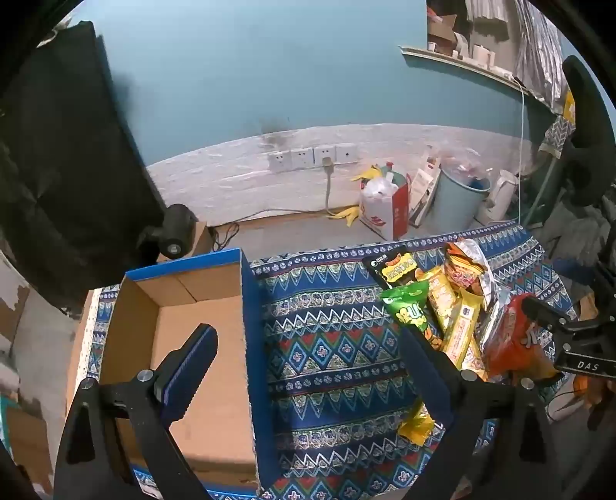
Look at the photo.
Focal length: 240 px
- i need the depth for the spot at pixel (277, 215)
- 1.042 m
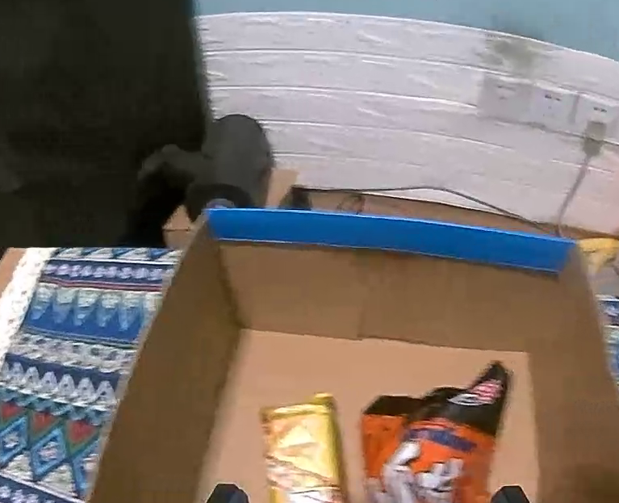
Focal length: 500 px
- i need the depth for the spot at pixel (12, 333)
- 0.375 m
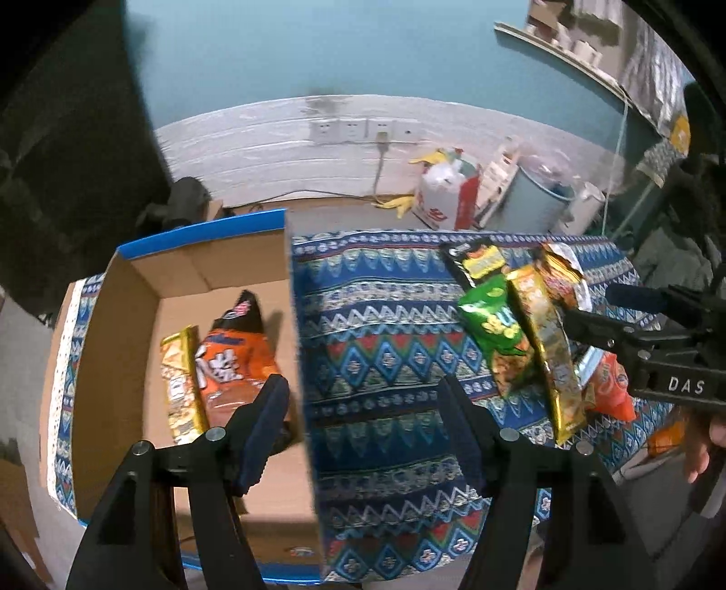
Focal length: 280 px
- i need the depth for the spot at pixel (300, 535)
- 0.193 m
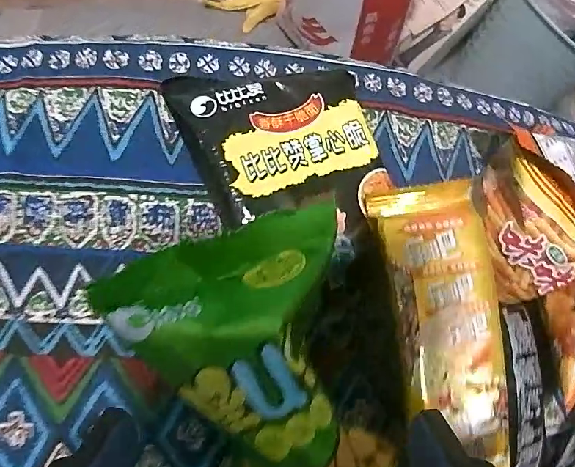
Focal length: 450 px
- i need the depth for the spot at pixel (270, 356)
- 0.116 m
